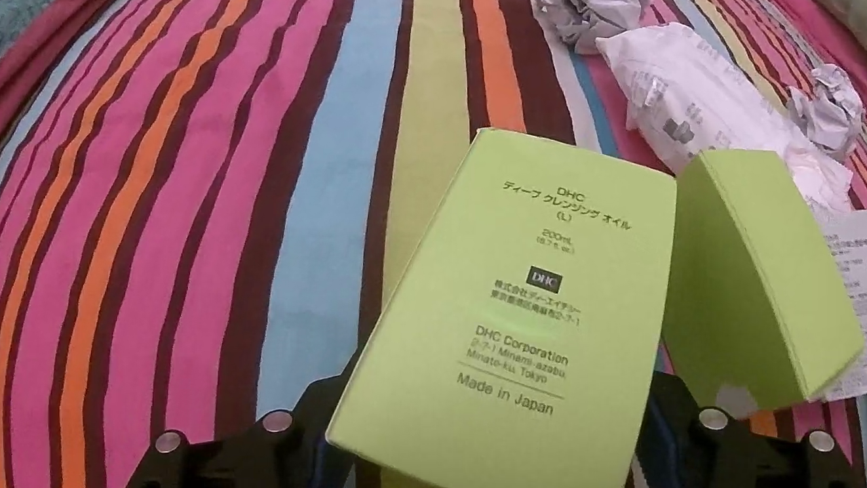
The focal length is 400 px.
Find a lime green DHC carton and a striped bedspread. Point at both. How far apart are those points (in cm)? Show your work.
Lime green DHC carton: pixel (500, 382), depth ≈ 7.6 cm
Striped bedspread: pixel (212, 189), depth ≈ 13.2 cm
Difference in the image plane ≈ 12.4 cm
Depth difference = 13.2 - 7.6 = 5.6 cm
Straight-line distance = sqrt(difference in the image plane^2 + depth difference^2) = sqrt(12.4^2 + 5.6^2) = 13.6 cm
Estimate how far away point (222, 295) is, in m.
0.11
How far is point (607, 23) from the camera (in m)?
0.19
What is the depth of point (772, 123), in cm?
16.0
